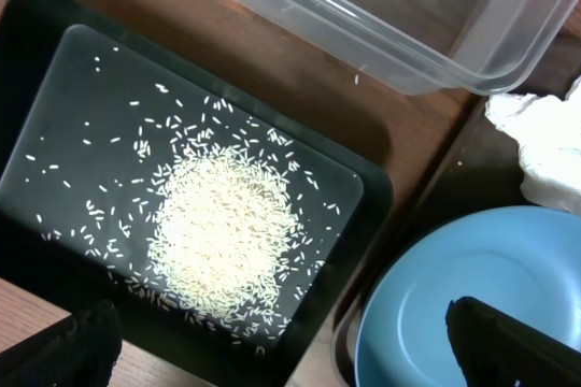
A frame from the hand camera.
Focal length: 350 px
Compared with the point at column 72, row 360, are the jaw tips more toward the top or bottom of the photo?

Top

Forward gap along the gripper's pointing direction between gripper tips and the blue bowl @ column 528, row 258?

14.0 centimetres

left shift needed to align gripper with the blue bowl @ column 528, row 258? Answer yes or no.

No

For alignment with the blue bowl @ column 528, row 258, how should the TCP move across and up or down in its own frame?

18.5 centimetres right, 8.4 centimetres down

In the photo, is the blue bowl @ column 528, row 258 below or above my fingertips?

Above

